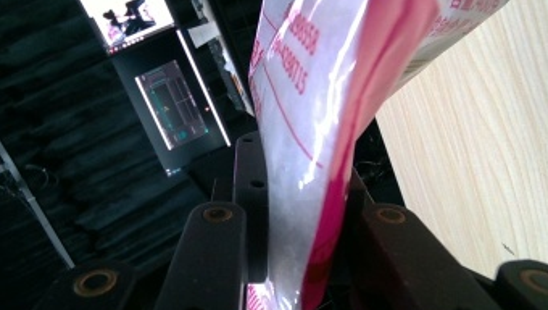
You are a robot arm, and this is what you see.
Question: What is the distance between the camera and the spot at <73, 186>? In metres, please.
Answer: 2.370 m

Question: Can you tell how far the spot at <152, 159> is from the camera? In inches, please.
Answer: 94.0 in

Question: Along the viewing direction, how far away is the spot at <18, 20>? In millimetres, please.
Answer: 2209 mm

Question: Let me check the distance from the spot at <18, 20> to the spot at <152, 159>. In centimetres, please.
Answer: 122.2 cm

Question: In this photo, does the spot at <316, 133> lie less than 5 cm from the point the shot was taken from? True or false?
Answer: false

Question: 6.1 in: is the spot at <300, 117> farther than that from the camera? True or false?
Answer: false

